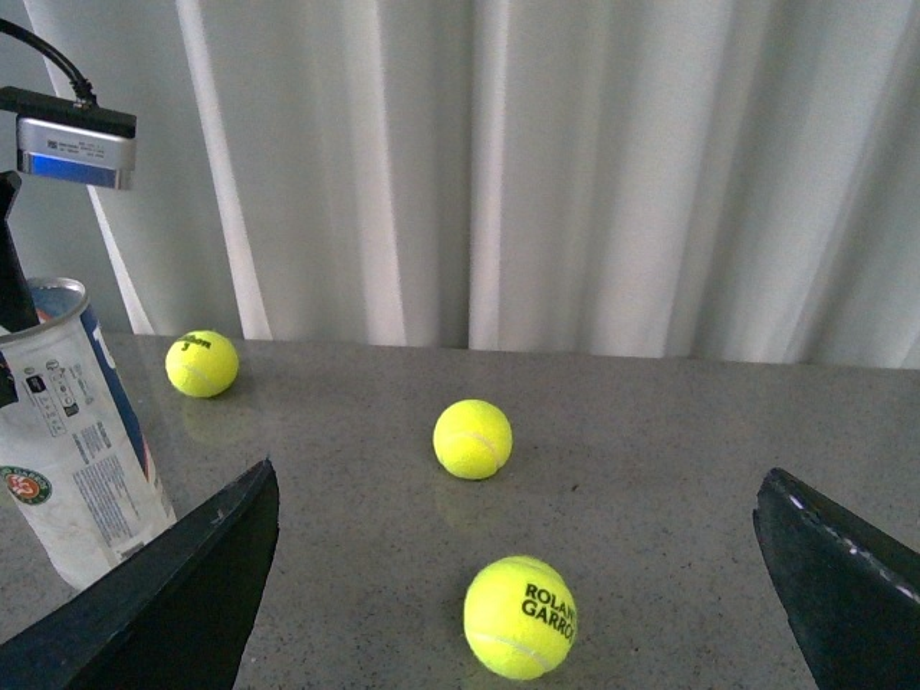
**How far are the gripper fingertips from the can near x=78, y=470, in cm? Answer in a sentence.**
The gap from the gripper tips to the can near x=78, y=470 is around 32.5cm.

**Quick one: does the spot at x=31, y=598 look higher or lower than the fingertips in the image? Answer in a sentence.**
The spot at x=31, y=598 is lower in the image.

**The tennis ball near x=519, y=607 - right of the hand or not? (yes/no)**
Yes.

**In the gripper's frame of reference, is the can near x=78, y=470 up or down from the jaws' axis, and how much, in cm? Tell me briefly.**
Move 15.3cm down.

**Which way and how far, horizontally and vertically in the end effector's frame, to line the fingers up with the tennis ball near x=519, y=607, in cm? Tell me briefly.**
You'd move 2.5cm right and 21.6cm down.

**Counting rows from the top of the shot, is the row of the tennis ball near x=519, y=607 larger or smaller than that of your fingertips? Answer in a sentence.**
The row number is larger for the tennis ball near x=519, y=607.

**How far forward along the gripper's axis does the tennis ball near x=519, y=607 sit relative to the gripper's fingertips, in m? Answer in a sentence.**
The axial distance from the jaws to the tennis ball near x=519, y=607 is 0.131m.

